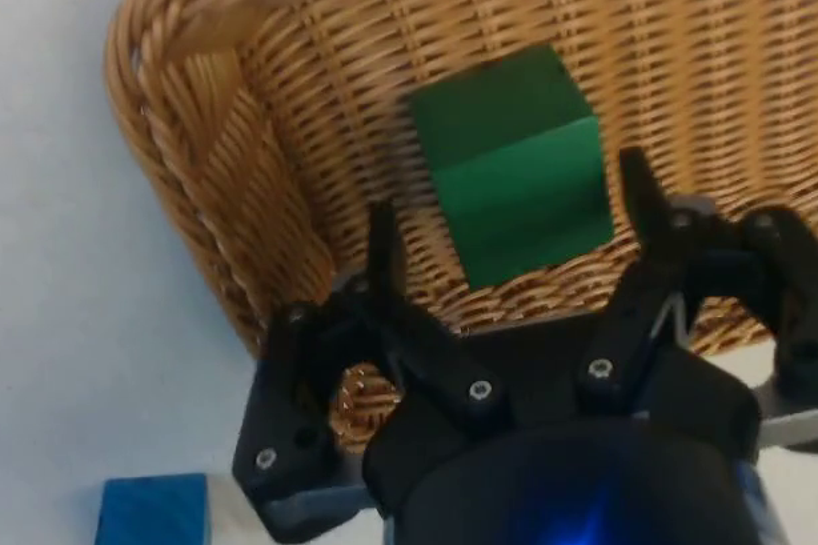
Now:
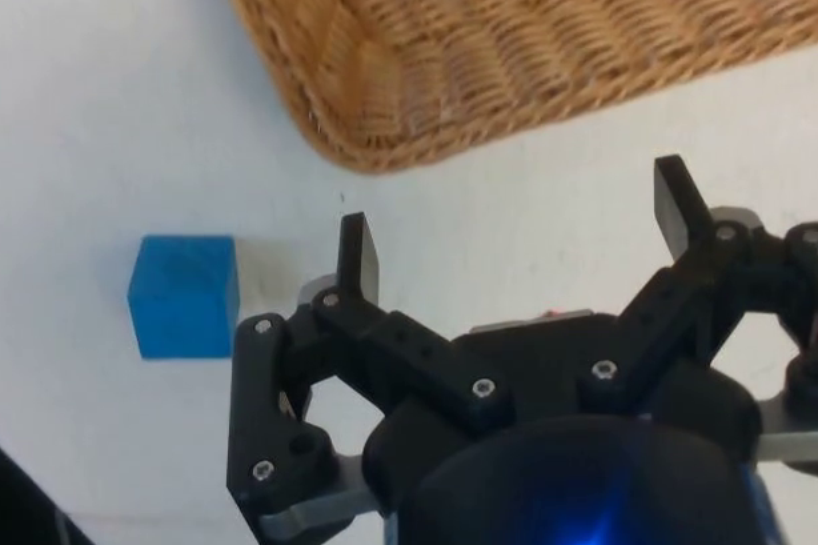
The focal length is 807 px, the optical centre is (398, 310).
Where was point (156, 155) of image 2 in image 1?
[121, 406]
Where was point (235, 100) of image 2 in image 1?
[211, 351]
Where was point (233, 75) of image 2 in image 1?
[211, 328]
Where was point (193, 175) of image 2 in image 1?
[163, 421]
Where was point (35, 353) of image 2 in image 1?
out of view
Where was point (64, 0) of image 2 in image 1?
[18, 271]
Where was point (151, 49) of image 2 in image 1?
[118, 311]
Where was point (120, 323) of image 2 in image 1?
out of view
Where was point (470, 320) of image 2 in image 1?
hidden
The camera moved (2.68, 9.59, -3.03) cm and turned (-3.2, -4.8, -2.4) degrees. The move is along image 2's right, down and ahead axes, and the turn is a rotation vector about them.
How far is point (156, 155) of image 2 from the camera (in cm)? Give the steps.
In image 1: (121, 406)
Lens distortion: small
Corrected for the turn = (121, 406) rotated by (3.2, 4.8, 2.4) degrees = (193, 349)
Disparity in y = 349 - 155 = 194 px
Pixels from centre = 349 - 310 = 39 px
Depth = (focal length * move down - pixels from centre * move ahead) / disparity = (807 * 9.59 - 39 * (-3.03)) / 194 = (7739.13 - (-118.17)) / 194 = 7857.3 / 194 = 40.5 cm
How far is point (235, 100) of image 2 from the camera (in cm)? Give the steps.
In image 1: (211, 351)
Lens distortion: small
Corrected for the turn = (211, 351) rotated by (3.2, 4.8, 2.4) degrees = (281, 299)
Disparity in y = 299 - 100 = 199 px
Pixels from centre = 299 - 310 = -11 px
Depth = (focal length * move down - pixels from centre * move ahead) / disparity = (807 * 9.59 - (-11) * (-3.03)) / 199 = (7739.13 - 33.33) / 199 = 7705.8 / 199 = 38.7 cm
